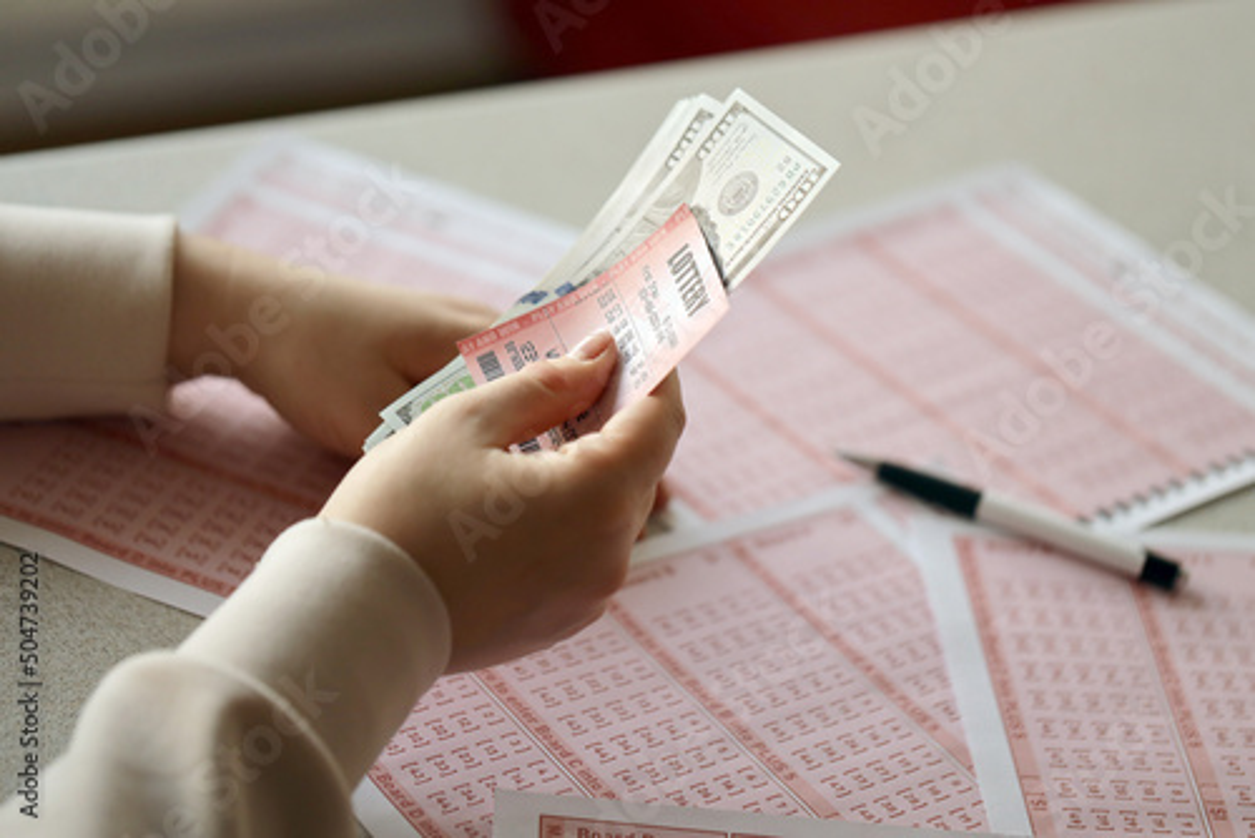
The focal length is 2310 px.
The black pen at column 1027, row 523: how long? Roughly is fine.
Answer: The real-world length of the black pen at column 1027, row 523 comes to approximately 0.12 metres.
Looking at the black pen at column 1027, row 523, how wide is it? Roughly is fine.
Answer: The black pen at column 1027, row 523 is approximately 0.01 metres in width.
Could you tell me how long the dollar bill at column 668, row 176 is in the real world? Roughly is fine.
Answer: The true length of the dollar bill at column 668, row 176, not its pixel size, is 0.16 metres.
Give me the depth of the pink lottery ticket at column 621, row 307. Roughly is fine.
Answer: The depth at the pink lottery ticket at column 621, row 307 is 0.68 metres.
